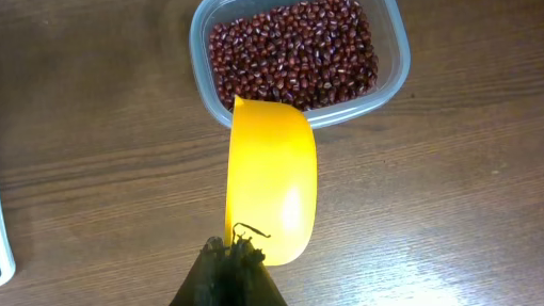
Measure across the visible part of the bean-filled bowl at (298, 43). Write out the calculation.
Actual size ≈ 16.2 cm
Edges: (194, 70), (404, 28)
Size in the image = √((404 - 194)² + (70 - 28)²) = 214 px
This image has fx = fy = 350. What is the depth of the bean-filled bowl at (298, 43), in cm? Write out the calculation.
Depth = focal length · actual size / size in the image = 350 · 16.2 / 214 = 26.5 cm
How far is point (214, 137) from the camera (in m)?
0.323
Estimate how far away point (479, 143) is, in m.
0.330
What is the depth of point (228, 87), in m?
0.285
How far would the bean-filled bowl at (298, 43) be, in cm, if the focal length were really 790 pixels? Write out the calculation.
Depth = focal length · actual size / size in the image = 790 · 16.2 / 214 = 59.8 cm
